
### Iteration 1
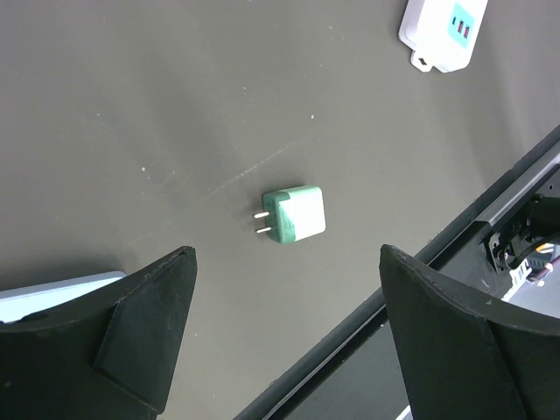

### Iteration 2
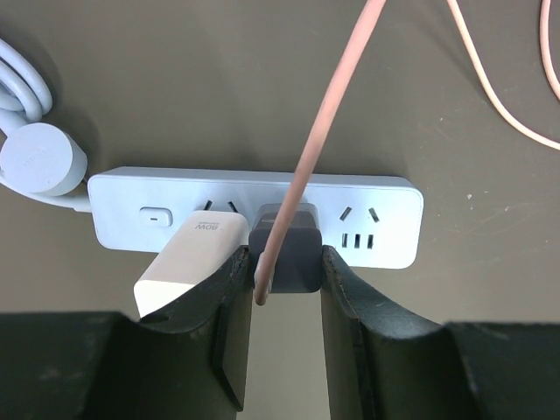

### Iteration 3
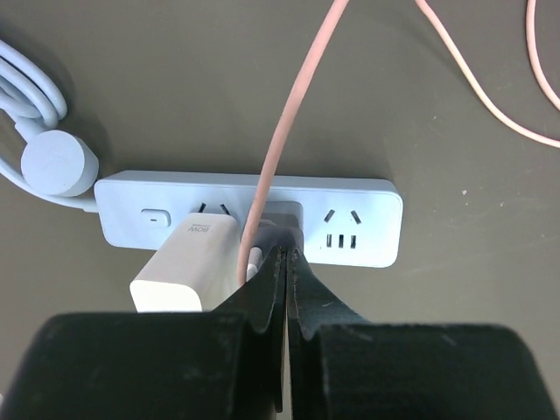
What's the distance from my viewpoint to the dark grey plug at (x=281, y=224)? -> Approx. 15.7 cm
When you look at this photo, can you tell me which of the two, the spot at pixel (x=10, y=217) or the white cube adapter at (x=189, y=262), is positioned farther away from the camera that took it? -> The spot at pixel (x=10, y=217)
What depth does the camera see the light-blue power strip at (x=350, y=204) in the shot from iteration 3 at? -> Approx. 17.2 cm
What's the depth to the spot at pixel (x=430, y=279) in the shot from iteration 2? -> Approx. 20.3 cm
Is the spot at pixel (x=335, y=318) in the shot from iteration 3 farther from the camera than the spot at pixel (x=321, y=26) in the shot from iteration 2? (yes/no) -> No
